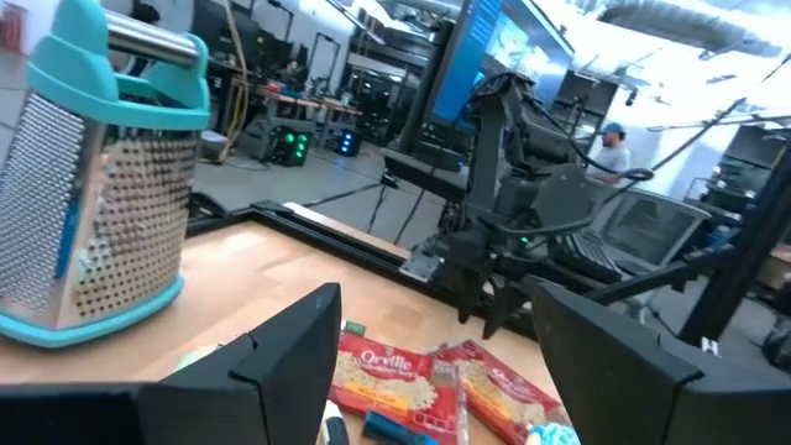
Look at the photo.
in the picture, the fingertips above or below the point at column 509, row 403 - Above
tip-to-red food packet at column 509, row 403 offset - 0.106 m to the right, 0.264 m down, 0.236 m forward
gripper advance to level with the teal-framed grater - 0.178 m
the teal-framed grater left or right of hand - Left
